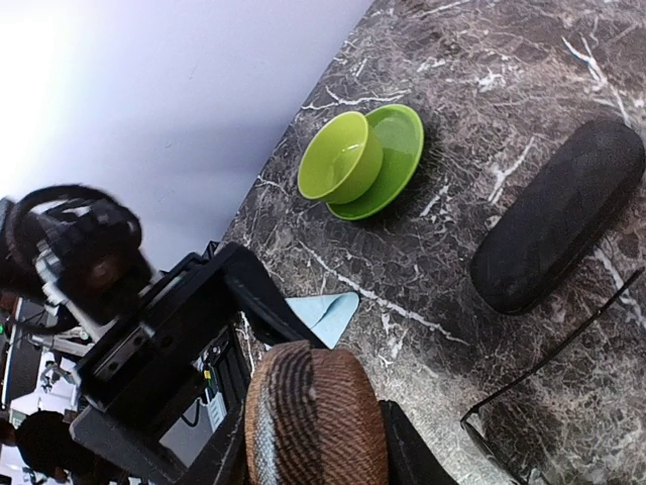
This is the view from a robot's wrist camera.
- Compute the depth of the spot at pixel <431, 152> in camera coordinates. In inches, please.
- 13.1 inches from the camera.
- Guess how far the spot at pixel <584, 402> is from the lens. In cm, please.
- It's 15.2 centimetres away.
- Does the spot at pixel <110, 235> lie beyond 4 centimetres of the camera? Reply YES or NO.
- YES
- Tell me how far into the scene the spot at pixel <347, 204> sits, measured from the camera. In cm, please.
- The depth is 38.7 centimetres.
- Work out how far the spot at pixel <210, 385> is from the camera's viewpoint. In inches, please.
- It's about 20.8 inches away.
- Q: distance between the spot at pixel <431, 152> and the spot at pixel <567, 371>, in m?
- I'd say 0.244 metres.
